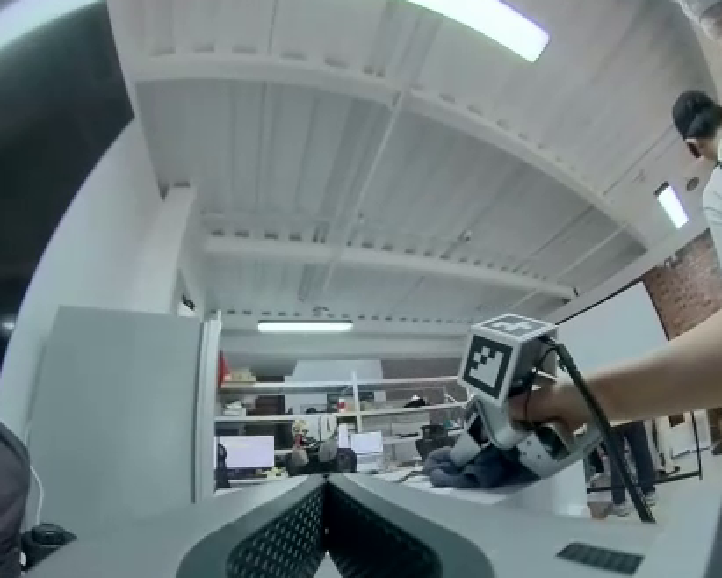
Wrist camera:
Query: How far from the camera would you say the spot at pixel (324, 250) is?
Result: The camera is 2.64 meters from the spot at pixel (324, 250).
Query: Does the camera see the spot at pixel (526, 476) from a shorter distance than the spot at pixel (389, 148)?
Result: yes
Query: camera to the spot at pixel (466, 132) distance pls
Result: Maybe 1.61 meters.
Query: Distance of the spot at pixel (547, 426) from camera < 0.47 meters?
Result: yes
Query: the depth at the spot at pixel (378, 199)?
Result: 2.39 meters, roughly.
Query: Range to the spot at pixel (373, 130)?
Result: Depth: 1.82 meters.
